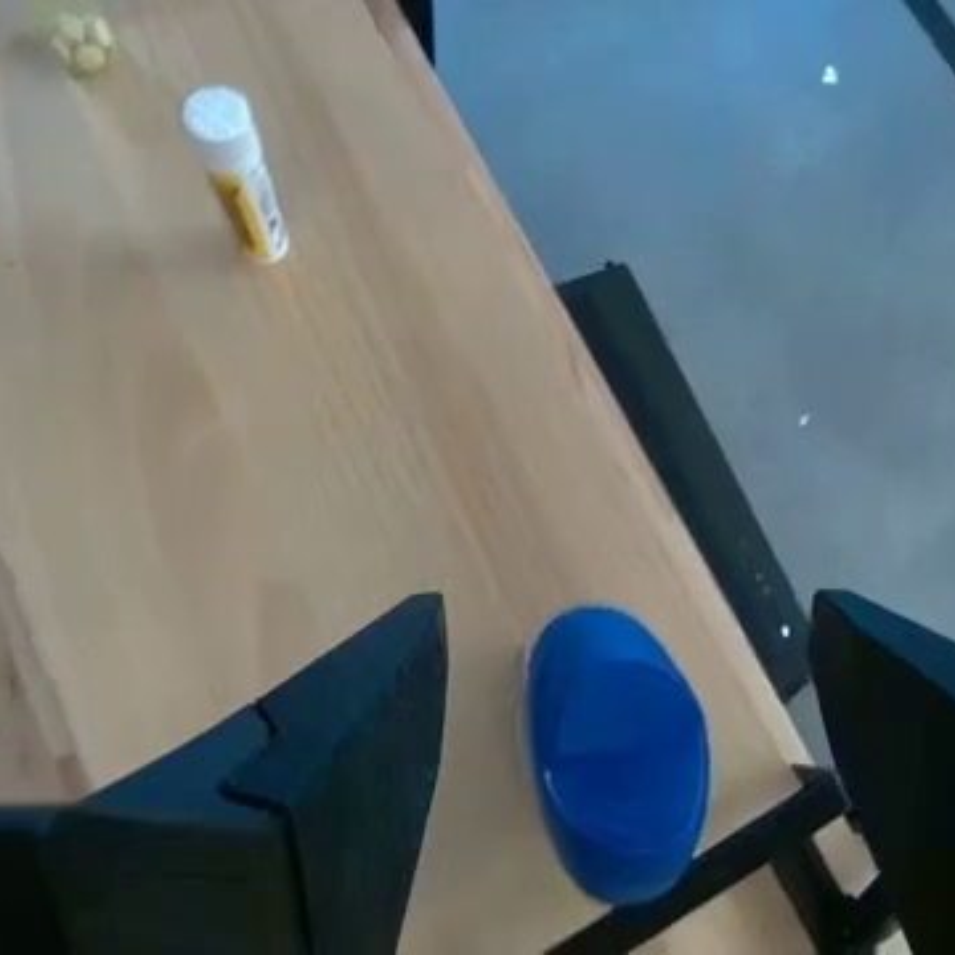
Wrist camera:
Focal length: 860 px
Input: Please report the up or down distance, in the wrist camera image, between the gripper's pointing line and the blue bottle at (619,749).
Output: 6.7 cm down
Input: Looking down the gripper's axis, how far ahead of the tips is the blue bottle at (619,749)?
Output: 6.1 cm
